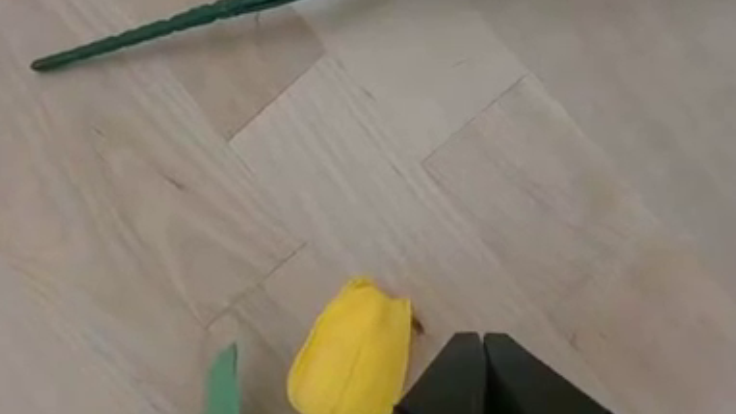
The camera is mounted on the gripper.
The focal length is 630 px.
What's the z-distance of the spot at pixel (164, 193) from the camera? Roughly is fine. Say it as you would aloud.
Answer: Twenty-three centimetres.
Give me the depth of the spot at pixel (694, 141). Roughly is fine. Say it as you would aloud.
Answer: Nineteen centimetres.
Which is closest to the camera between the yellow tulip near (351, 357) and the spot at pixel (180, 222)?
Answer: The yellow tulip near (351, 357).
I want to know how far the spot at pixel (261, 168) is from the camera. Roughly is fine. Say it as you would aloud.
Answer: Twenty-two centimetres.
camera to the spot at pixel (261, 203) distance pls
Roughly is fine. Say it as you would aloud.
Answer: Twenty-two centimetres.
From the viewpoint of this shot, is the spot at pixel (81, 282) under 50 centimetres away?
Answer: Yep.
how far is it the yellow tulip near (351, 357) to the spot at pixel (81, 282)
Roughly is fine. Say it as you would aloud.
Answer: Eleven centimetres.
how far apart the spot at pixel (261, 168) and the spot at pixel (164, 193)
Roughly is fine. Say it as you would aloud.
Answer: Four centimetres.
